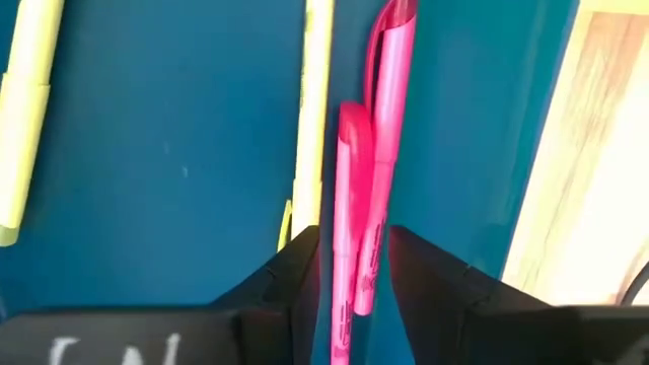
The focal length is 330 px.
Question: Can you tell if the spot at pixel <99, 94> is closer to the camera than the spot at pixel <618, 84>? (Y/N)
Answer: Y.

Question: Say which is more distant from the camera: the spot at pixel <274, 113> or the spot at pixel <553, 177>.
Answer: The spot at pixel <553, 177>.

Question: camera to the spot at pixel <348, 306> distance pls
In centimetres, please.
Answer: 14.4 cm.

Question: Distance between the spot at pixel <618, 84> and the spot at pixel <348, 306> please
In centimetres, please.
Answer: 15.4 cm.

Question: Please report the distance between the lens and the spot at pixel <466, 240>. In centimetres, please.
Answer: 15.9 cm.

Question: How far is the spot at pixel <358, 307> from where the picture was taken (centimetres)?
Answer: 14.0 cm.

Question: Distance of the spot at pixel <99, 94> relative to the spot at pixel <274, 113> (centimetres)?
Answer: 6.2 cm.

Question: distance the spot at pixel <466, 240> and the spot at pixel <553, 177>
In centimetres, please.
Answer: 5.0 cm.

